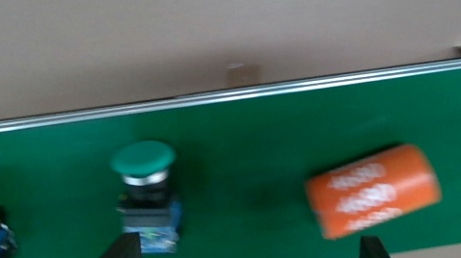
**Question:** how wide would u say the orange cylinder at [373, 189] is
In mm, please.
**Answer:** 47 mm

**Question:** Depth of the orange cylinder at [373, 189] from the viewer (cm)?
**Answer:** 26.1 cm

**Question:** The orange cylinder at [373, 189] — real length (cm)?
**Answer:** 8.9 cm

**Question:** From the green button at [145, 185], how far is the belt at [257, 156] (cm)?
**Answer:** 8.0 cm

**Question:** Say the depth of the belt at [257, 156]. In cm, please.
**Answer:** 27.6 cm

